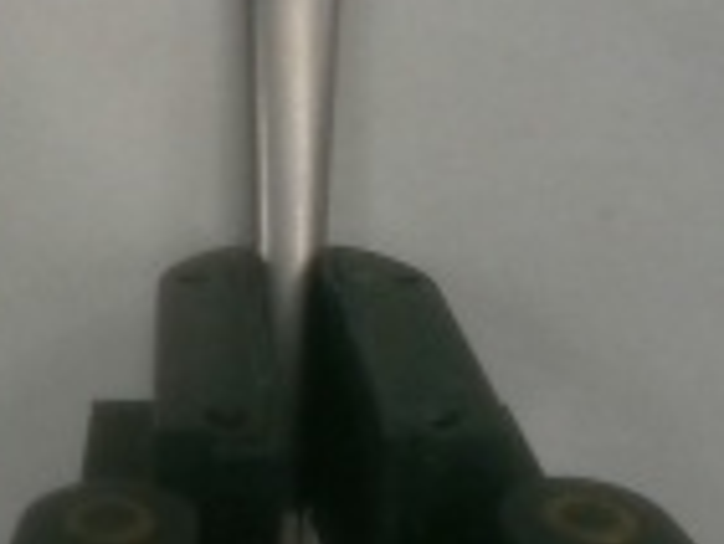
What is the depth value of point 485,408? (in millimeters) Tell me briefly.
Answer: Point 485,408 appears at a camera distance of 77 millimeters.
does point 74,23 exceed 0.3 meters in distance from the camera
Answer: No.
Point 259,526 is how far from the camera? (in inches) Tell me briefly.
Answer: Point 259,526 has a depth from the camera of 2.9 inches.
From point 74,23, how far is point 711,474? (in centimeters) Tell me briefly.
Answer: The vector from point 74,23 to point 711,474 has a length of 7.9 centimeters.
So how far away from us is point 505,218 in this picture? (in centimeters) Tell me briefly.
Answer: In this image, the depth of point 505,218 is roughly 11.6 centimeters.
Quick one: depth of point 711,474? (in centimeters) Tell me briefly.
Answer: From the lens, point 711,474 is about 12.0 centimeters away.
